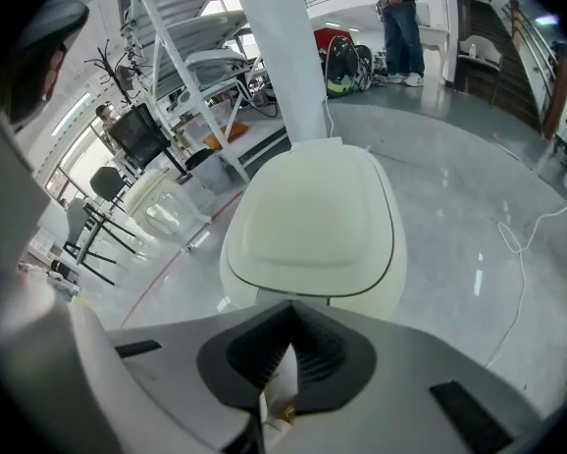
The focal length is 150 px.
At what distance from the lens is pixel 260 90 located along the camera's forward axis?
3.169 feet

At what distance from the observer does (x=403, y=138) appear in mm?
523

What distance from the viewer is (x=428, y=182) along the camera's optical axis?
1.630ft

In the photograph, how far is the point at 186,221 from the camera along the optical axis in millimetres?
904

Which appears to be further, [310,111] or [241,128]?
[241,128]

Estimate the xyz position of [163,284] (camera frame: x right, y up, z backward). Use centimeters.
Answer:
(-68.8, -32.9, -69.6)

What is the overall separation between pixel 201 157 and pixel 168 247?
0.686 m

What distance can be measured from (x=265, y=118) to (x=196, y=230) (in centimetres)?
107.9

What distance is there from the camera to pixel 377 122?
1.853 feet

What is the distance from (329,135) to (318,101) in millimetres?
235

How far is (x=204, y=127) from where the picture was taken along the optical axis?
1201mm

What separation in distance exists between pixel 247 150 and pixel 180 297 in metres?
0.898

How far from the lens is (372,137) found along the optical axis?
2.134 ft

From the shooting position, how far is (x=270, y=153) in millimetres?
1027

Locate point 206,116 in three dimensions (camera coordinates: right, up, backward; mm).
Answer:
(-387, 538, -584)

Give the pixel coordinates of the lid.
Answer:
(315,216)

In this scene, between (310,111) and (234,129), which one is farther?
(234,129)
